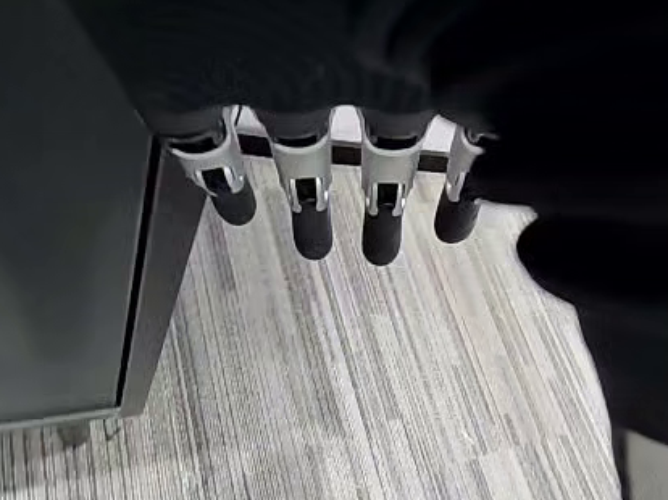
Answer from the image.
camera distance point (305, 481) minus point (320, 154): 45.8 cm.
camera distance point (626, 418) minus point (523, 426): -69.2 cm.
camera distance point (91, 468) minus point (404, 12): 45.4 cm.
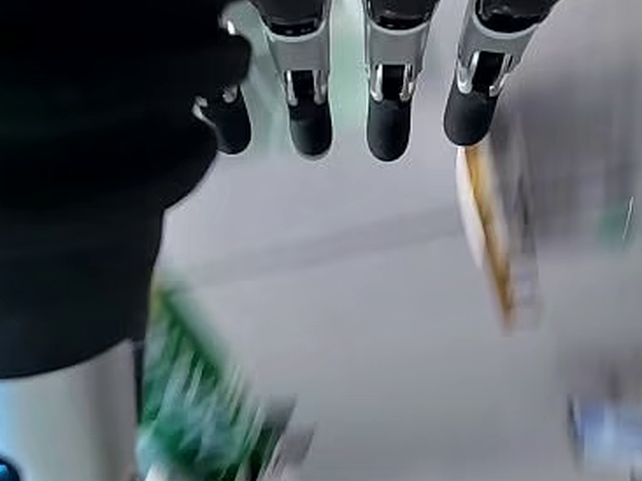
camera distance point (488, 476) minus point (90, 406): 135.2 cm.
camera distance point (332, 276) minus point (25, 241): 82.1 cm.
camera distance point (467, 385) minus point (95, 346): 102.0 cm.
